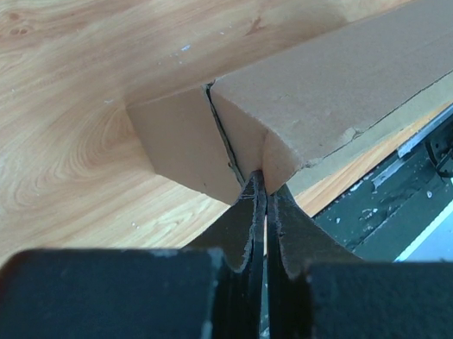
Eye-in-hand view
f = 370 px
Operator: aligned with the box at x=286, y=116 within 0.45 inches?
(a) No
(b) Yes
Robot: a
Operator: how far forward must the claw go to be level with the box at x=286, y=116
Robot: 0.3 inches
